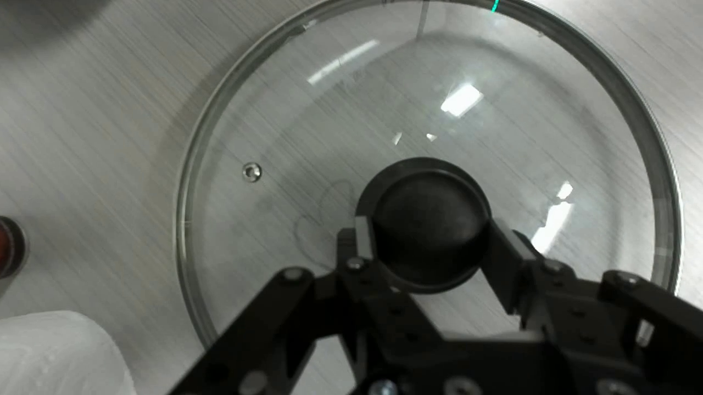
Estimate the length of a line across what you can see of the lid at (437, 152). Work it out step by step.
True size ≈ 23.6 cm
Endpoints: (180, 182), (657, 127)
Apparent size = √((657 − 180)² + (182 − 127)²) = 480 px
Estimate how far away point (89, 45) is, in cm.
25.9
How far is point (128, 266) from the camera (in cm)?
25.1
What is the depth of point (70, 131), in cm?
25.9
